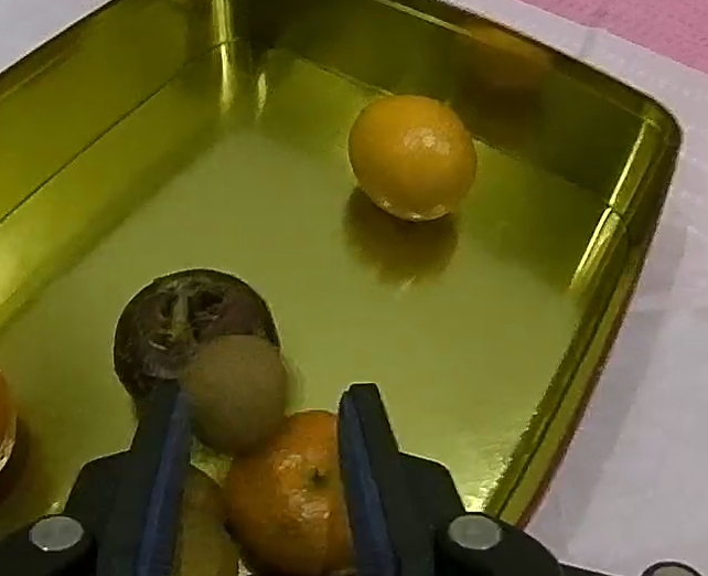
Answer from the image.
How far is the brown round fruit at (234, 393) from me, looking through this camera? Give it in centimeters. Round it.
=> 14
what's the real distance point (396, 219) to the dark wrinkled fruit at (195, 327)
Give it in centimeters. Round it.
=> 8
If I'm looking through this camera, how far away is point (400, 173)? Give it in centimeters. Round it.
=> 19
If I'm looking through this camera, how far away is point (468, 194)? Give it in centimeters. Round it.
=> 20
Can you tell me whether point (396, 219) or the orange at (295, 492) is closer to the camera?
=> orange at (295, 492)
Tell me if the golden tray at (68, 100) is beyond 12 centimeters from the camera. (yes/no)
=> yes
